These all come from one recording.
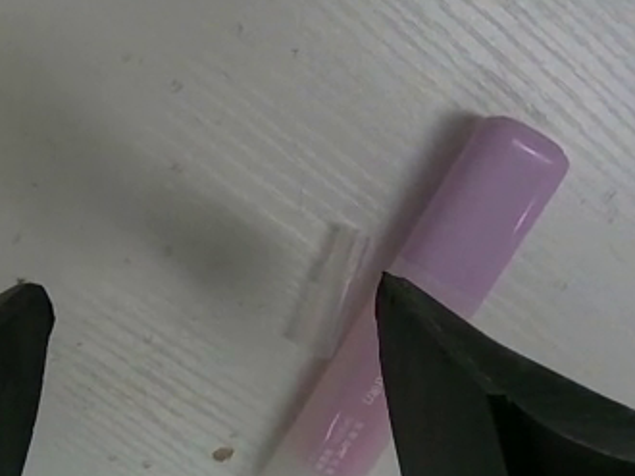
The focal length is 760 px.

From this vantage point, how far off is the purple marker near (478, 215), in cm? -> approx. 18.3 centimetres
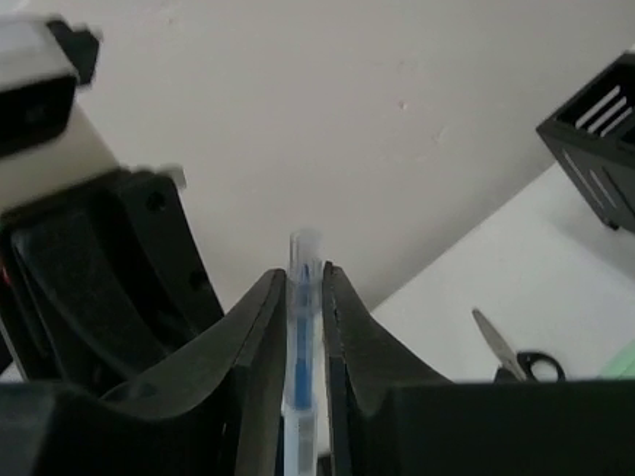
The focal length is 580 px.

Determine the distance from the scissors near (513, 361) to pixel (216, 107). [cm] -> approx. 43.1 centimetres
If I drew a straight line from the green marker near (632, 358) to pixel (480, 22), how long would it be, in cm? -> approx. 42.2 centimetres
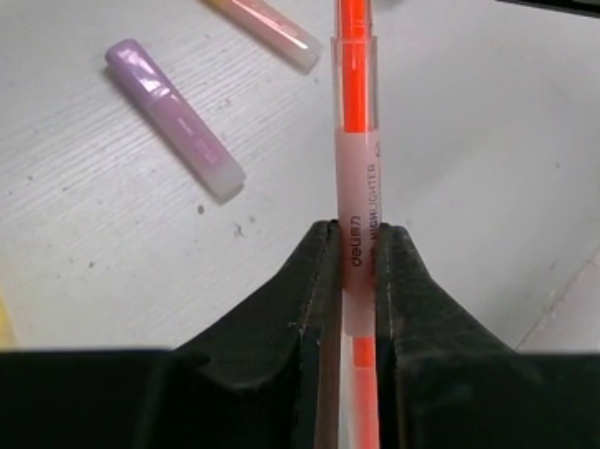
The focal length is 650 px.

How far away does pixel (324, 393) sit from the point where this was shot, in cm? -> approx. 8.4 centimetres
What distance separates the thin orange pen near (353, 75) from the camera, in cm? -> approx. 12.7 centimetres
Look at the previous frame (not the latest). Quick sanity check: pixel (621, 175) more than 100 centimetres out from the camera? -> no
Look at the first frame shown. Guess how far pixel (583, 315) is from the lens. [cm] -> approx. 21.0 centimetres
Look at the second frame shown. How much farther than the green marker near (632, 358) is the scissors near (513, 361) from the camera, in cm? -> approx. 9.2 centimetres
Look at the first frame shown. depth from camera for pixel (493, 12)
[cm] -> approx. 18.4 centimetres
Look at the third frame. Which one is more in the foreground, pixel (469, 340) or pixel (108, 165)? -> pixel (469, 340)
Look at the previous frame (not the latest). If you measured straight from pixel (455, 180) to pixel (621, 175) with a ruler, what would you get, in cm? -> approx. 31.8 centimetres
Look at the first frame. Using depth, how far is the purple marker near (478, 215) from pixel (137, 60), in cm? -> approx. 8.8 centimetres
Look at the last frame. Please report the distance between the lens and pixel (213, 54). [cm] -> approx. 45.4 centimetres
